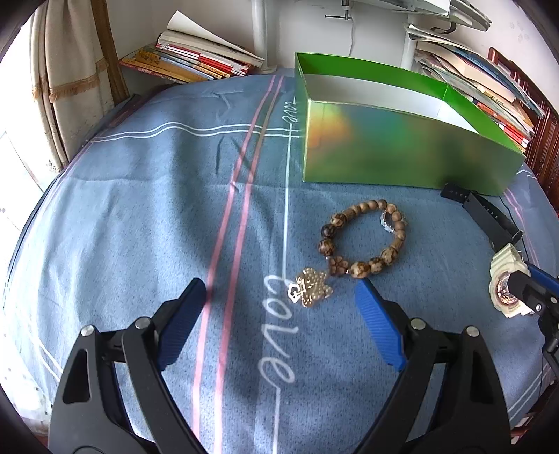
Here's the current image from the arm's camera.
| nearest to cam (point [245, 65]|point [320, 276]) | Point [320, 276]. |
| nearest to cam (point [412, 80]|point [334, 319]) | Point [334, 319]. |
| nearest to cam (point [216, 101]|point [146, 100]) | Point [216, 101]. |
